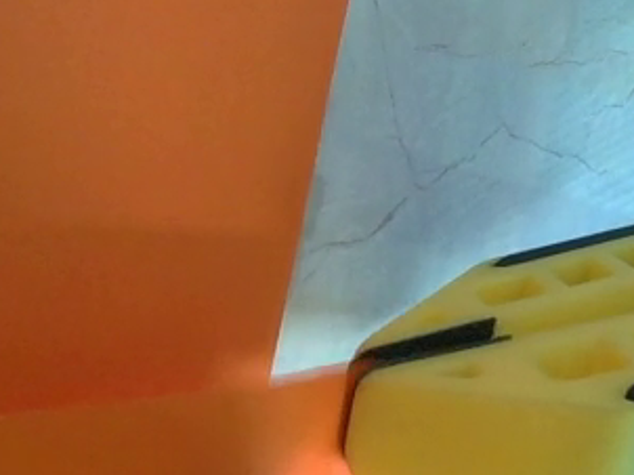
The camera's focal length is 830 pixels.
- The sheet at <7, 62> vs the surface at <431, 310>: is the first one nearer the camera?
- Yes.
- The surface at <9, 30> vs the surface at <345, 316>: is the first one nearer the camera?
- Yes.
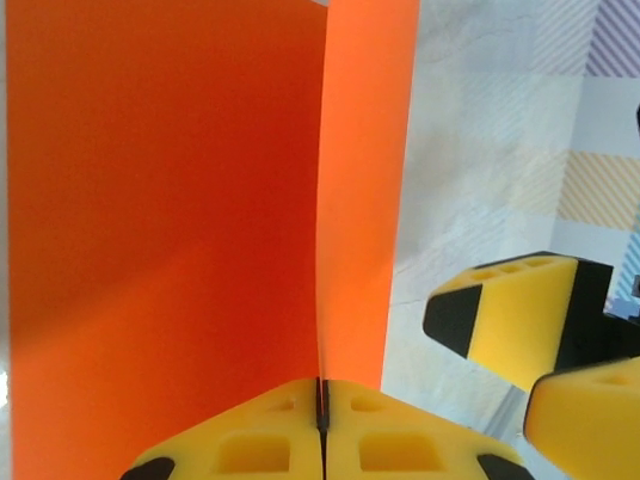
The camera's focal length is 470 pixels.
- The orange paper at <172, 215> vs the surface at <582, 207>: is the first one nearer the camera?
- Yes.
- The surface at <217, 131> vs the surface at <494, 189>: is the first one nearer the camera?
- Yes.
